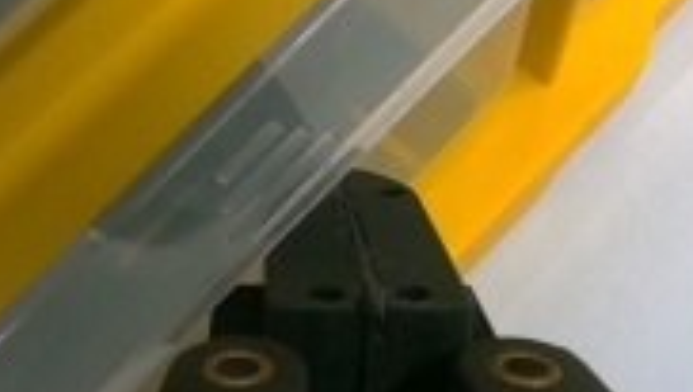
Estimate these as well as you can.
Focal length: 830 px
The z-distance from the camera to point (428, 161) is 150 mm.
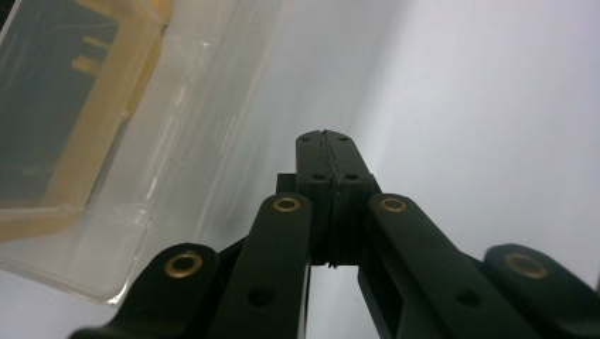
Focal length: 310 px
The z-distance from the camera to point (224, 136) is 194 mm.
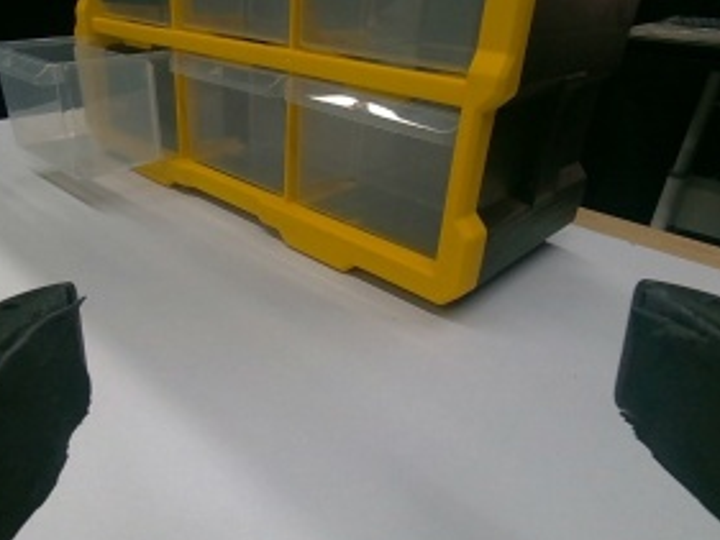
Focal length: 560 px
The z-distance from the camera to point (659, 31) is 1107 mm.
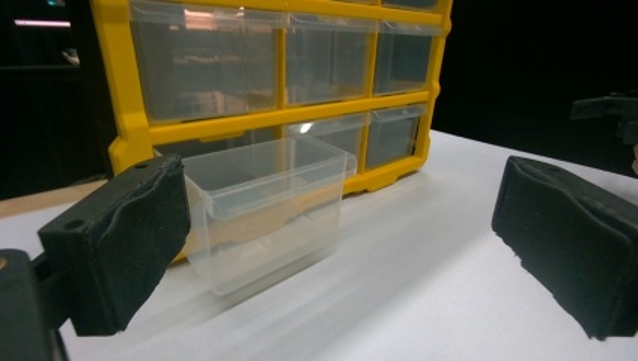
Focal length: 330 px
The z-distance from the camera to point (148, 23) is 214 mm.
